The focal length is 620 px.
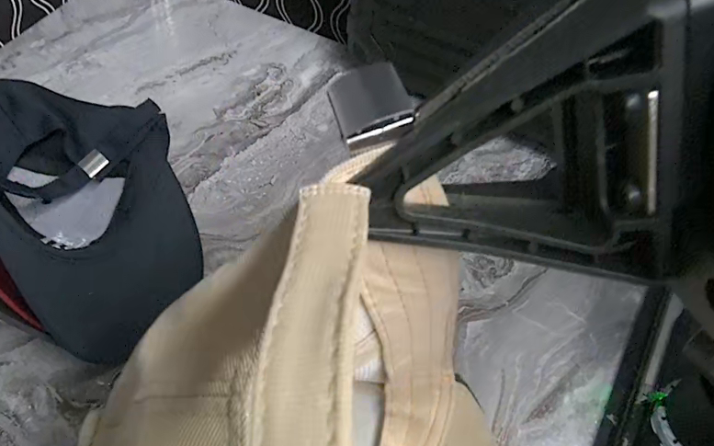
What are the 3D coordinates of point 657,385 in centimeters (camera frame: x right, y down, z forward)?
(22.4, 11.7, 46.9)

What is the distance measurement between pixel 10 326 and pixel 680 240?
0.47 meters

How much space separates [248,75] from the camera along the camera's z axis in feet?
2.25

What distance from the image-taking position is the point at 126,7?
762 mm

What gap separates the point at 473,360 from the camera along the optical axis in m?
0.48

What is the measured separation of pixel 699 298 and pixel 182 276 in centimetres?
39.0

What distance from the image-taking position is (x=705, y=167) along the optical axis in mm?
163

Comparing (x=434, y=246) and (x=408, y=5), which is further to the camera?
(x=408, y=5)

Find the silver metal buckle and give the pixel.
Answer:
(373, 102)

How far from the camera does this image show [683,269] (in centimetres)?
17.1

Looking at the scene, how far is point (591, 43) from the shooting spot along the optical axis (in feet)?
0.51

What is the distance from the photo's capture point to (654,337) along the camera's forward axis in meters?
0.50

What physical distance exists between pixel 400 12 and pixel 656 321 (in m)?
0.34

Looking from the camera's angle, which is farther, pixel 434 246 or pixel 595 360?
pixel 595 360

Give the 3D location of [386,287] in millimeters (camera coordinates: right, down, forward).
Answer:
(7, 17, 170)

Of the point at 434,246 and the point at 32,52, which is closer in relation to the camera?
the point at 434,246

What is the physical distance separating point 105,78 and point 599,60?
2.023ft

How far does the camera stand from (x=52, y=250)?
40.9cm
